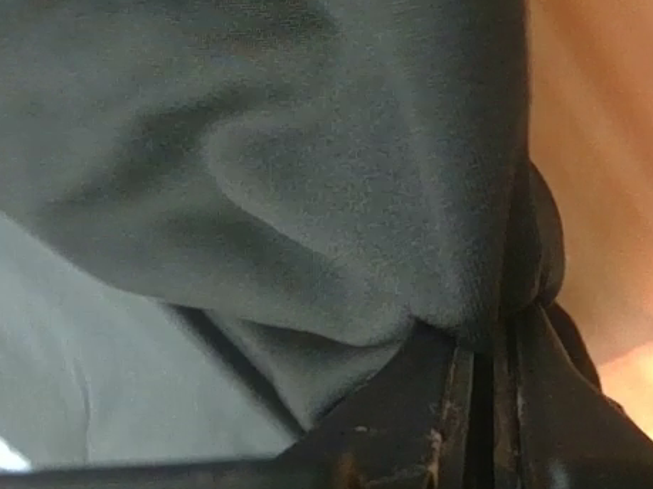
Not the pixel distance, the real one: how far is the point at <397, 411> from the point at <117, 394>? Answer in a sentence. Going straight from the point at <397, 411> to the point at <117, 394> covers 23.5 cm.
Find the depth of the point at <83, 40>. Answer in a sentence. By my estimate, the point at <83, 40> is 22.6 cm from the camera.
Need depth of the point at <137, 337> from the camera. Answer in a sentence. The point at <137, 337> lies at roughly 29.3 cm from the camera.
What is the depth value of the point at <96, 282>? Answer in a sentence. In camera coordinates, the point at <96, 282> has a depth of 28.5 cm.
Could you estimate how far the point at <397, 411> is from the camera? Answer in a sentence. Along the camera's viewing axis, the point at <397, 411> is 9.3 cm out.
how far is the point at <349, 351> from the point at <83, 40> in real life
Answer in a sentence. Measured in 3D, the distance from the point at <83, 40> to the point at <349, 351> is 10.2 cm.
